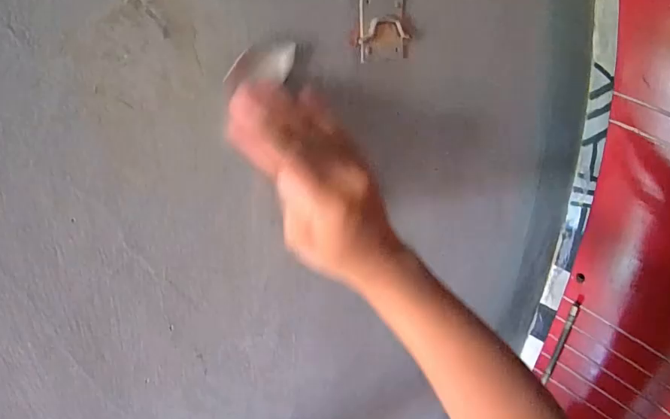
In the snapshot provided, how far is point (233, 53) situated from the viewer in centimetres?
27.5

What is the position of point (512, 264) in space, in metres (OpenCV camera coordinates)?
(0.390, 0.103, 0.948)

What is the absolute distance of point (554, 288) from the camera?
1359 millimetres

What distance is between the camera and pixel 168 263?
0.947ft

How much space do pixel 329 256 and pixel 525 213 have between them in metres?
0.683

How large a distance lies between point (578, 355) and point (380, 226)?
2.714 feet

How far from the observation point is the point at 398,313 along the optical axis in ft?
1.119

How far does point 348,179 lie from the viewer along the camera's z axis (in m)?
0.309

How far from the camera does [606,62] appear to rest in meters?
1.037

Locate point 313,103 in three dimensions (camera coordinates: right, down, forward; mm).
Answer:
(-13, -77, 331)

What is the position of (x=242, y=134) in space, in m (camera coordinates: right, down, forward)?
(-0.057, -0.048, 0.288)

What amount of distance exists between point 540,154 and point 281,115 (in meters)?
0.719

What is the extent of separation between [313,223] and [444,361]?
14.5 cm

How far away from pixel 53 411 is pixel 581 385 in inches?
39.54

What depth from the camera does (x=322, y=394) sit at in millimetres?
509

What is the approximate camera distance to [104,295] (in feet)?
0.844

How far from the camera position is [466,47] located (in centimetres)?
51.2
